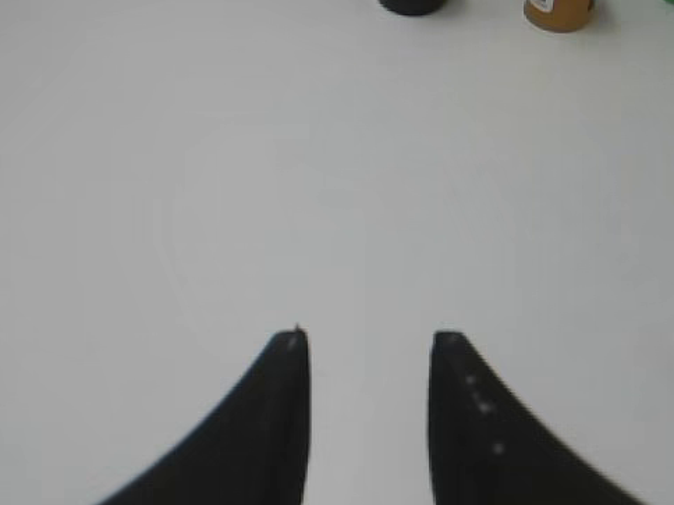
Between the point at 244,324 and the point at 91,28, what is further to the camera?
the point at 91,28

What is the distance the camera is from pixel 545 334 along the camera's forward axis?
1.174ft

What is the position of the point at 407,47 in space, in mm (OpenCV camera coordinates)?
(52, -151, 496)

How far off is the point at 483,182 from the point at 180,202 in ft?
0.610

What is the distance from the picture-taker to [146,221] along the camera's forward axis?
1.344 feet

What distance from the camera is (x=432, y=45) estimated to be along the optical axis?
1.633ft

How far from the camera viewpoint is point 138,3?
0.538 metres

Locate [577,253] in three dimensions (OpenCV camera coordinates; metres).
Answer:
(0.136, 0.001, 0.386)

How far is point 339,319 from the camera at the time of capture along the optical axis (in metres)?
0.367

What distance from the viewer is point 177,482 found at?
0.251 feet

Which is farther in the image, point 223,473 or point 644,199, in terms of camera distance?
point 644,199

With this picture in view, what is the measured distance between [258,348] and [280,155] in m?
0.137

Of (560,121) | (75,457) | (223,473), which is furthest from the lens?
(560,121)

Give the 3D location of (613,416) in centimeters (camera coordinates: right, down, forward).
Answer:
(13.2, 7.8, 33.2)

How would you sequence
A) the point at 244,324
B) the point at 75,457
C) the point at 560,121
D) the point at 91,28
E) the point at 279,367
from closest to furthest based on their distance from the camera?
the point at 279,367, the point at 75,457, the point at 244,324, the point at 560,121, the point at 91,28

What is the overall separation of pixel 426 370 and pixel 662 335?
0.405ft

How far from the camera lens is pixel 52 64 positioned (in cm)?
49.6

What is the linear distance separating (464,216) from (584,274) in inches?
2.92

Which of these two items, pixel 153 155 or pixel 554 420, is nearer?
pixel 554 420

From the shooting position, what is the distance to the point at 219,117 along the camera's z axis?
1.507ft

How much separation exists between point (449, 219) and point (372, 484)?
158mm

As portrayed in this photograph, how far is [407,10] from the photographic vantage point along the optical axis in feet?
1.690

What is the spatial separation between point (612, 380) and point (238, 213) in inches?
8.79
